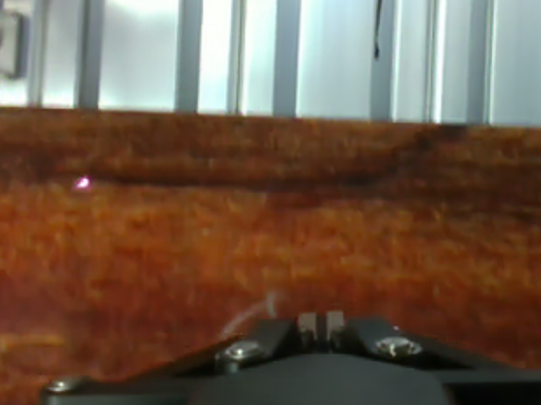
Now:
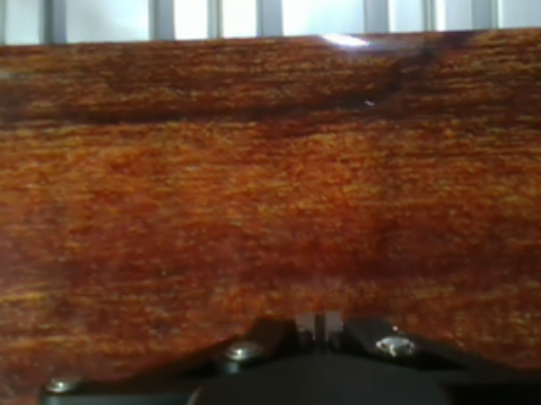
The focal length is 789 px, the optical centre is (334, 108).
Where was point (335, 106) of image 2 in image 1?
[338, 184]
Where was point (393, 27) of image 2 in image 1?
[395, 115]
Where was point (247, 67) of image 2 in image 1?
[261, 142]
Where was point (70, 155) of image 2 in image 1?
[96, 212]
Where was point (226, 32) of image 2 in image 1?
[244, 109]
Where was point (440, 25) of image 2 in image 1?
[437, 117]
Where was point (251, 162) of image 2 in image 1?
[259, 229]
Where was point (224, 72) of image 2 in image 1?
[241, 146]
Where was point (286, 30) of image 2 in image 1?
[299, 111]
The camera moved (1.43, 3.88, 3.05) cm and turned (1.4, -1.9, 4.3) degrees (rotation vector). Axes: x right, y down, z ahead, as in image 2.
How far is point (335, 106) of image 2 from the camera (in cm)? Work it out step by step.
Same point in image 1: (338, 184)
Lens distortion: small
Corrected for the turn = (338, 184) rotated by (-1.4, 1.9, -4.3) degrees = (371, 202)
Shift in y = 202 - 106 = 96 px
Pixels from centre = 202 - 108 = 94 px
Depth = (focal length * move down - pixels from centre * move ahead) / shift = (789 * 3.88 - 94 * 3.05) / 96 = (3061.32 - 286.7) / 96 = 2774.62 / 96 = 28.9 cm
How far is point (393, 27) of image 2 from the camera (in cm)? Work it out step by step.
Same point in image 1: (395, 115)
Lens distortion: small
Corrected for the turn = (395, 115) rotated by (-1.4, 1.9, -4.3) degrees = (422, 129)
Shift in y = 129 - 27 = 102 px
Pixels from centre = 129 - 108 = 21 px
Depth = (focal length * move down - pixels from centre * move ahead) / shift = (789 * 3.88 - 21 * 3.05) / 102 = (3061.32 - 64.05) / 102 = 2997.27 / 102 = 29.4 cm
